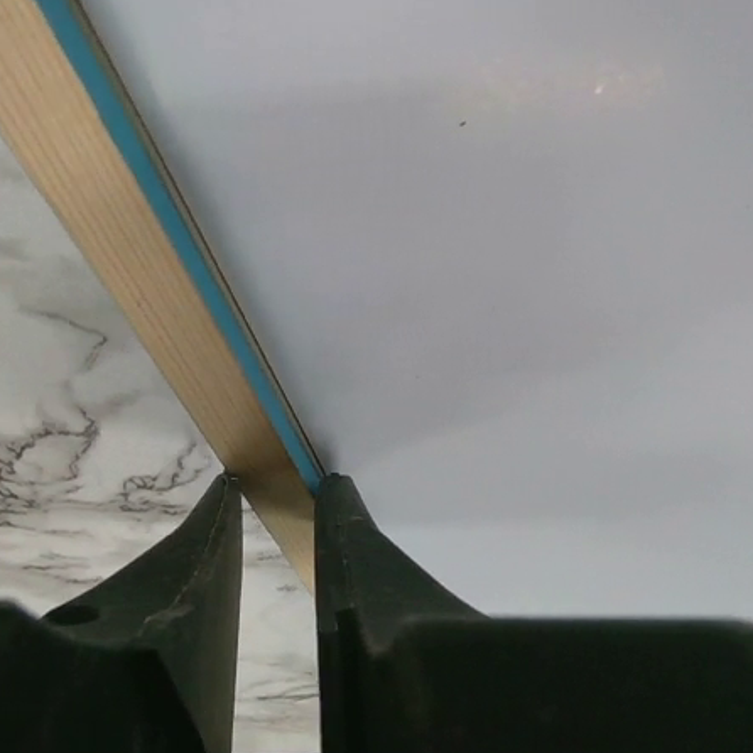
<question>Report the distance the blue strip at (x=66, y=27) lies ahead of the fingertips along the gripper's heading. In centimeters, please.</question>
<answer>2.0</answer>
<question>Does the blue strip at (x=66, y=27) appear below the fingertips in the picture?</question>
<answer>no</answer>
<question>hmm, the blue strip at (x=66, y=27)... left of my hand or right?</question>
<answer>left</answer>
